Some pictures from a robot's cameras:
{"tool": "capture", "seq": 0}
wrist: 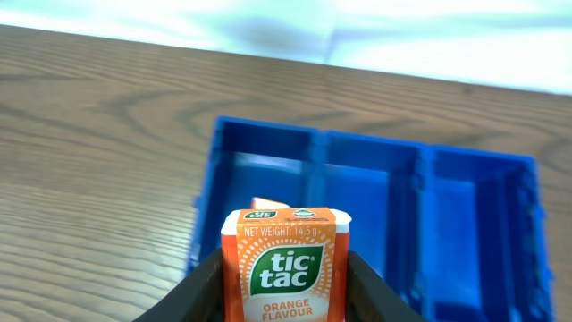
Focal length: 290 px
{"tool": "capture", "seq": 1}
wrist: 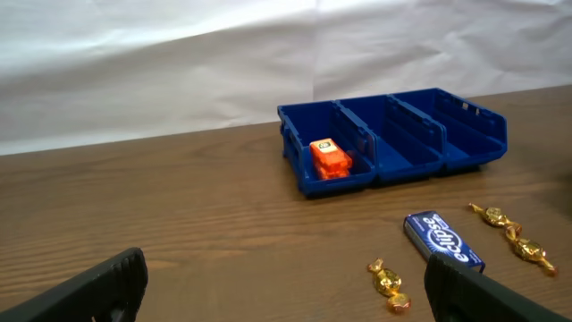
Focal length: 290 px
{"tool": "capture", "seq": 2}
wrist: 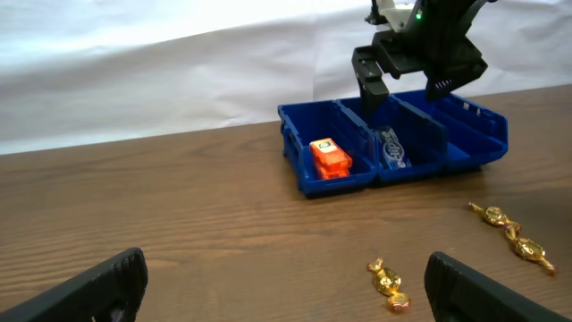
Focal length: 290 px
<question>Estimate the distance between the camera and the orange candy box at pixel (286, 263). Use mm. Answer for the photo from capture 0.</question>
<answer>Somewhere near 81 millimeters.</answer>
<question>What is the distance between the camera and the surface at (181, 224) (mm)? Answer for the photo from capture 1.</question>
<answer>Depth: 367 millimeters.</answer>
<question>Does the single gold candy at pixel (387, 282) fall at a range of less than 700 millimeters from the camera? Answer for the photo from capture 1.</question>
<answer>Yes</answer>
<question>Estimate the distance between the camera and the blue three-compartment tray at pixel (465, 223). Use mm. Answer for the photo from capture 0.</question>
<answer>Somewhere near 326 millimeters.</answer>
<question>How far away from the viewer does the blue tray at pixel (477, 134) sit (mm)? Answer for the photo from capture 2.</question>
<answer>Approximately 437 millimeters.</answer>
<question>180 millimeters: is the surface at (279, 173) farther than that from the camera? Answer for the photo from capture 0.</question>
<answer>Yes</answer>
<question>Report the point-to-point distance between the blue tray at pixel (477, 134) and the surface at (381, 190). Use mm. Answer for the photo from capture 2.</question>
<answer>Somewhere around 181 millimeters.</answer>
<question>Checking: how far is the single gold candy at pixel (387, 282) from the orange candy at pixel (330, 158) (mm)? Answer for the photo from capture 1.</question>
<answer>About 177 millimeters.</answer>
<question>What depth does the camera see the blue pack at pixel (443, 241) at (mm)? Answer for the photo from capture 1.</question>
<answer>Depth: 292 millimeters.</answer>
